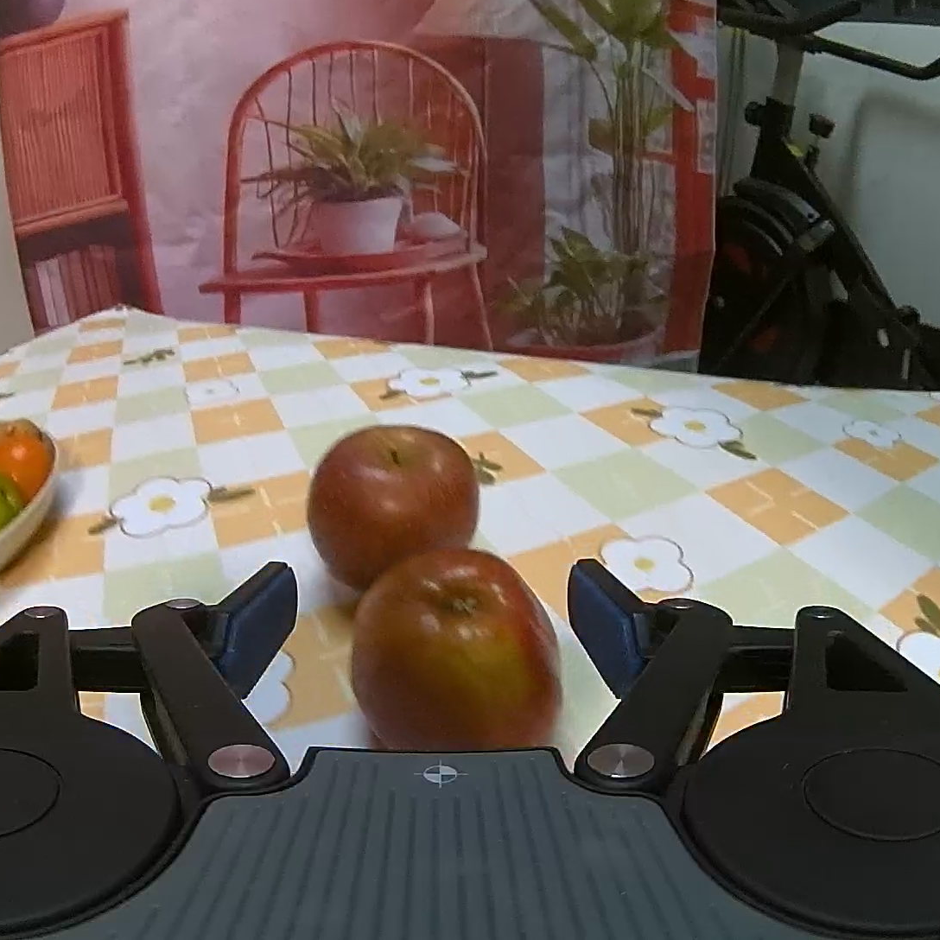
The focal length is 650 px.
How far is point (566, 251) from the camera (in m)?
1.084
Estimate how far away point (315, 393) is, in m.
0.426
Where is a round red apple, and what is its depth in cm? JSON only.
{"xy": [454, 645], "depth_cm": 14.7}
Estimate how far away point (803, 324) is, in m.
1.083
